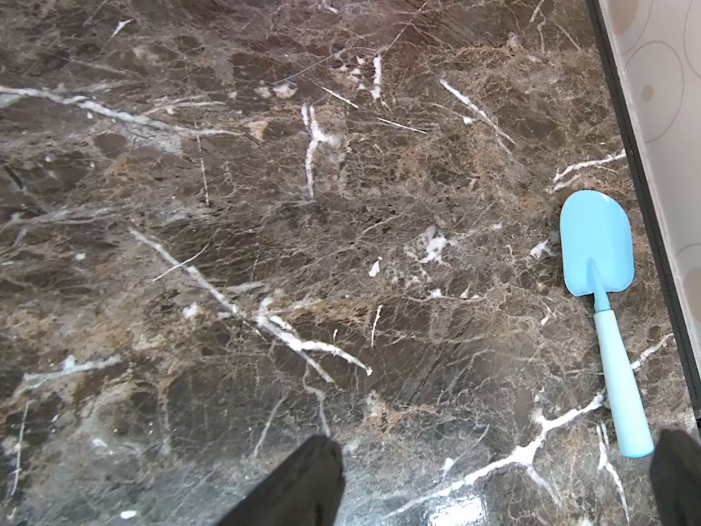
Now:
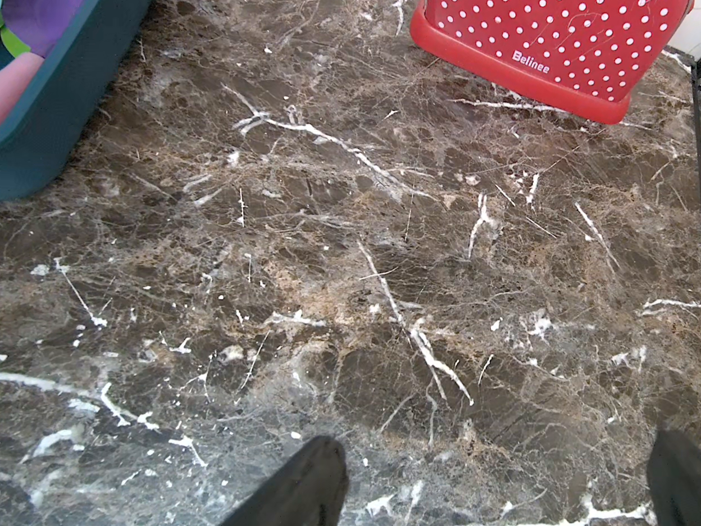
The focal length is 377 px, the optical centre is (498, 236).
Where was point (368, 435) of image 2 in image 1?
[239, 467]
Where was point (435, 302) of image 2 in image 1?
[280, 271]
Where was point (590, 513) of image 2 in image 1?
[544, 427]
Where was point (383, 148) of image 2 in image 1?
[126, 83]
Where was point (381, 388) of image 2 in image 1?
[237, 406]
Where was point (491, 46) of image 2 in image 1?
out of view
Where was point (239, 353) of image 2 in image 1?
out of view
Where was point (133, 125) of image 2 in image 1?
out of view
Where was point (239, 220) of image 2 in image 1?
out of view
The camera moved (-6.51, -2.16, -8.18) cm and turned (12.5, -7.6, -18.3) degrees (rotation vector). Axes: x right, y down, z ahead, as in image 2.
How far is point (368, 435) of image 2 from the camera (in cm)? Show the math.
In image 1: (239, 467)
Lens distortion: small, but non-square pixels can throw off triangulation
Depth ~ 30.5 cm
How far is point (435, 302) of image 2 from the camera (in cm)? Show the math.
In image 1: (280, 271)
Lens distortion: small
With the camera's turn undone = (280, 271) rotated by (-12.5, 7.6, 18.3) degrees = (325, 289)
Disparity in x = 325 - 435 = -110 px
Pixels from centre = 325 - 498 = -173 px
Depth = (focal length * move right - pixels from centre * move ahead) / disparity = (377 * (-6.51) - (-173) * (-8.18)) / (-110) = (-2454.27 - 1415.14) / (-110) = -3869.41 / (-110) = 35.2 cm
